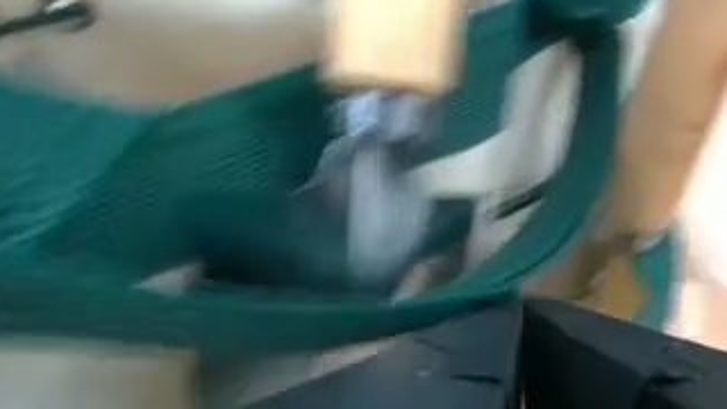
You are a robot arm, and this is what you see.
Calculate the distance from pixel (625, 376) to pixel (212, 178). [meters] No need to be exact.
roughly 0.08 meters
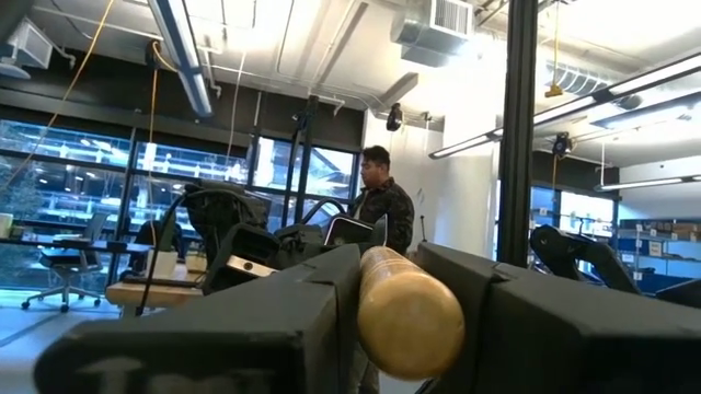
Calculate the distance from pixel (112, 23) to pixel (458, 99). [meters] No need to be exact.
roughly 3.92 meters
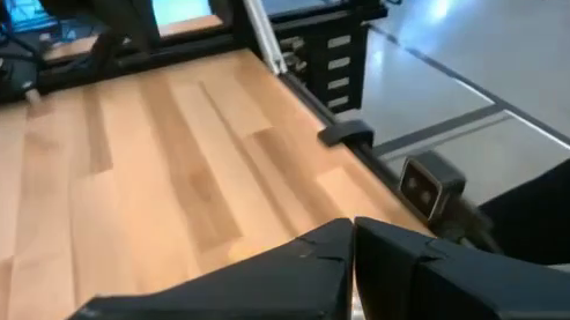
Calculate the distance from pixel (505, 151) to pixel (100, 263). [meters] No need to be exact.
roughly 1.79 meters
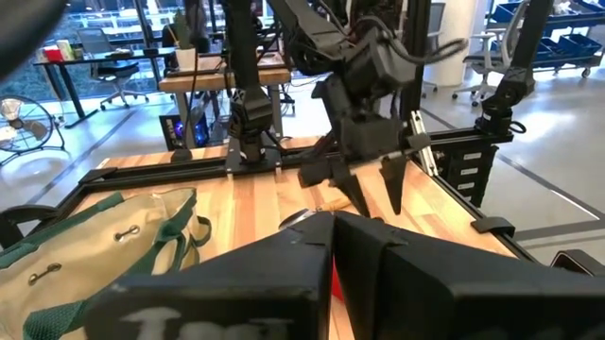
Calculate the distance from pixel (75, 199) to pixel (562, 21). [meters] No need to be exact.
roughly 5.37 meters
